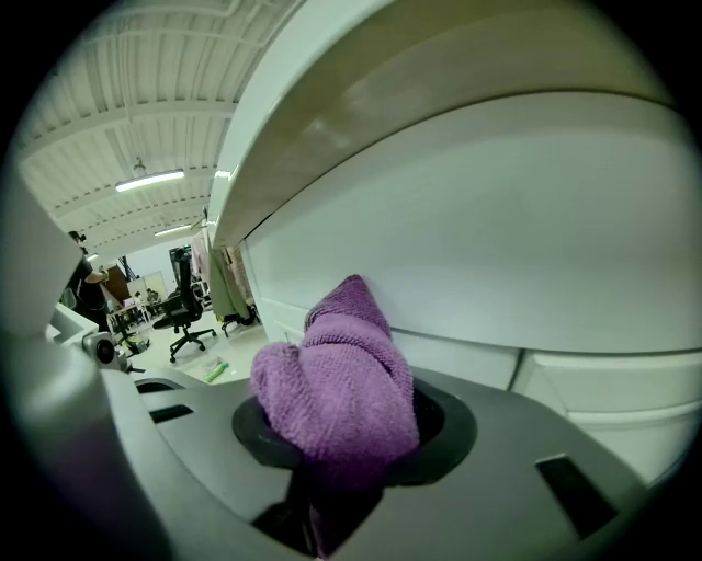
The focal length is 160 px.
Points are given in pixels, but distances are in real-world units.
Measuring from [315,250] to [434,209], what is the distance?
0.076m

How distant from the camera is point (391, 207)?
65mm

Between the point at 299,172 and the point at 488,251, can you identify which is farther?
the point at 299,172

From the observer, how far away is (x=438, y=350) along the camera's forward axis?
7.0cm

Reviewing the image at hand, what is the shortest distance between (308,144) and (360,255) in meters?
0.055

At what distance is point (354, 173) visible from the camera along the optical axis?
7.0 centimetres

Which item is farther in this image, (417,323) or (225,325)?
(225,325)

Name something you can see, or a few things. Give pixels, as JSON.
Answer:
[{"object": "bunched purple terry cloth", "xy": [342, 377]}]

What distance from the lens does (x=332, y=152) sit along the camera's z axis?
0.061m

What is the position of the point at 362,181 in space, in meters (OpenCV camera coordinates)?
(0.004, -0.046, 0.069)

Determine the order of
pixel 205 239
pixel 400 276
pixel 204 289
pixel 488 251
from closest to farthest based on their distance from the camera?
pixel 488 251, pixel 400 276, pixel 205 239, pixel 204 289

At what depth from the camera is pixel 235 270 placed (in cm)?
228.7

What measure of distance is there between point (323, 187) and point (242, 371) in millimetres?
1435

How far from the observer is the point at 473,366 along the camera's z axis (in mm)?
61

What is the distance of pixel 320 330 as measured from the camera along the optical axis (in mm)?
73

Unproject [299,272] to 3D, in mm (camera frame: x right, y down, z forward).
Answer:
(-43, -7, 129)

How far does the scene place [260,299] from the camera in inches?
9.27

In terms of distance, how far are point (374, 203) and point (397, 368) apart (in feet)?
0.235
